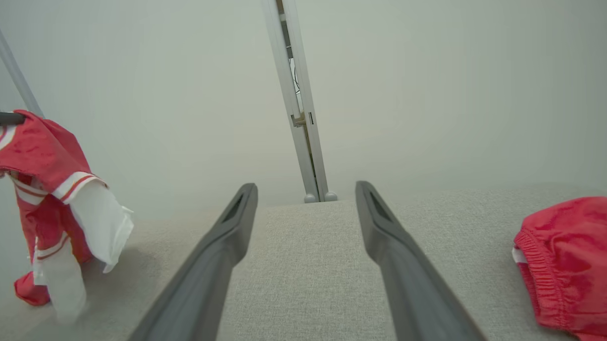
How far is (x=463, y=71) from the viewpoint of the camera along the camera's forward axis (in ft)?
1.95

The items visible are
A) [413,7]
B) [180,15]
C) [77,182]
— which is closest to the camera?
[77,182]

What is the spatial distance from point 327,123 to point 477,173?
0.44m

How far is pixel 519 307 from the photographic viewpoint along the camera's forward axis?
0.22m

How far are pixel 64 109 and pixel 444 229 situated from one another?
49.02 inches

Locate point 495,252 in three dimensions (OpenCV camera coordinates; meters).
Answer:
(0.227, 0.097, 0.288)

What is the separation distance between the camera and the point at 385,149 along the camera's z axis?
2.313 feet

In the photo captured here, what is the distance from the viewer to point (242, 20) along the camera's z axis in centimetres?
63.7

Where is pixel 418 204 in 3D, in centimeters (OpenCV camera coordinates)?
(19.5, 5.7, 41.9)

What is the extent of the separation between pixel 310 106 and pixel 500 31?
1.554 feet

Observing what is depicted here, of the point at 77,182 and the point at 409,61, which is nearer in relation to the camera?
the point at 77,182

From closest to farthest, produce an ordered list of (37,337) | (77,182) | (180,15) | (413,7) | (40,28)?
(77,182) → (37,337) → (413,7) → (180,15) → (40,28)

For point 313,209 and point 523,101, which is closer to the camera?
point 313,209

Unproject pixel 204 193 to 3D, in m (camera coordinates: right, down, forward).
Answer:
(-0.366, 0.083, 0.890)

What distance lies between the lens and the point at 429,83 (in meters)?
0.62

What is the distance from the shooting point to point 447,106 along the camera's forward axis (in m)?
0.63

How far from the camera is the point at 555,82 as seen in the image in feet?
1.85

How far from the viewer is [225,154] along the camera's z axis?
31.83 inches

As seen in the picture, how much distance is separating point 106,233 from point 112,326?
120 mm

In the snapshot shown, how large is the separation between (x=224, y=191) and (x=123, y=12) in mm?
627

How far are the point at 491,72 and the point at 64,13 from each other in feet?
4.09

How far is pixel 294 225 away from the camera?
0.42 m

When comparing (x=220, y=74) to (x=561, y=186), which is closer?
(x=561, y=186)
